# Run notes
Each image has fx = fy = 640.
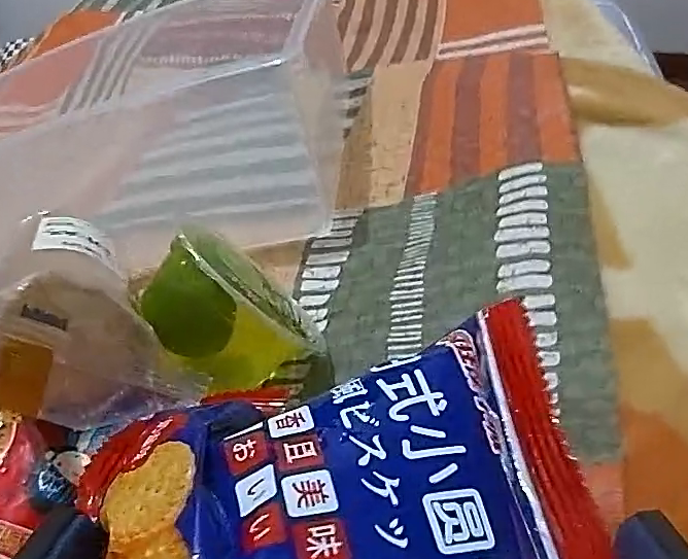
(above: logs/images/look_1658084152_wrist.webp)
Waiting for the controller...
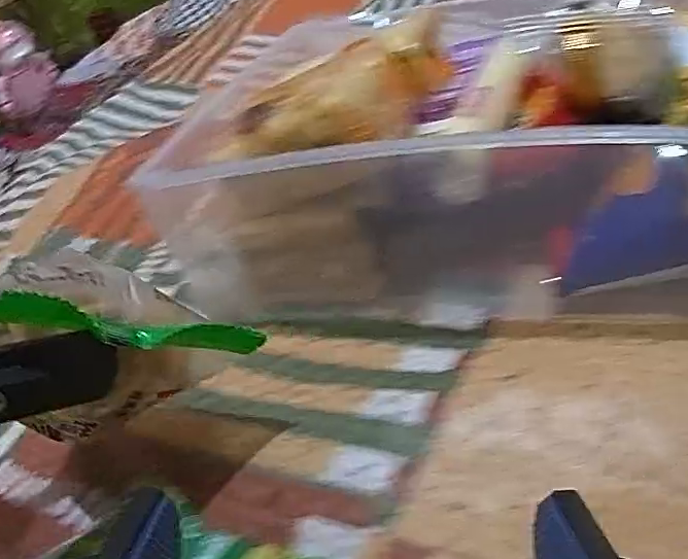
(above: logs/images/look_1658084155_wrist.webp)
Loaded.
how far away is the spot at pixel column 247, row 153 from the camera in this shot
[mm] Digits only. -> 218
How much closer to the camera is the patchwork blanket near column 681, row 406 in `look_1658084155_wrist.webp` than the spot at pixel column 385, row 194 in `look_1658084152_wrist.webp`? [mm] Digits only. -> 81
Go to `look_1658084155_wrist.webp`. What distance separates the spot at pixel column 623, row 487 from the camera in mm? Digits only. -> 146
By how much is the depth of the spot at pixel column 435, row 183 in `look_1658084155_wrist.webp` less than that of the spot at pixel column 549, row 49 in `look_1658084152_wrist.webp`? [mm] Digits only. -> 308
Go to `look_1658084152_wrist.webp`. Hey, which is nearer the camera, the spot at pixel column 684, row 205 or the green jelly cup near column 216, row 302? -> green jelly cup near column 216, row 302
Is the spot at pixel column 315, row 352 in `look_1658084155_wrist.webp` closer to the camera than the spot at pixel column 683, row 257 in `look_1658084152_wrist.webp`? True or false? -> false
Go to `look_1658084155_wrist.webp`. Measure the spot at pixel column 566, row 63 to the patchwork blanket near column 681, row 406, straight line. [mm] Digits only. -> 109
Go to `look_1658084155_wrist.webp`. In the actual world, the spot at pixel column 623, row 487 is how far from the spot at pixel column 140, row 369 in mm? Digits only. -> 130
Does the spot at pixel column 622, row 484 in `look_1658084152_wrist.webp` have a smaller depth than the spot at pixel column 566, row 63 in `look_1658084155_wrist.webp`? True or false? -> true
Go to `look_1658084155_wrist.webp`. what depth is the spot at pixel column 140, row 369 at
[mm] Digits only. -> 162
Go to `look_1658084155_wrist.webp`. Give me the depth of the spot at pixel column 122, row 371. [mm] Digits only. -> 158
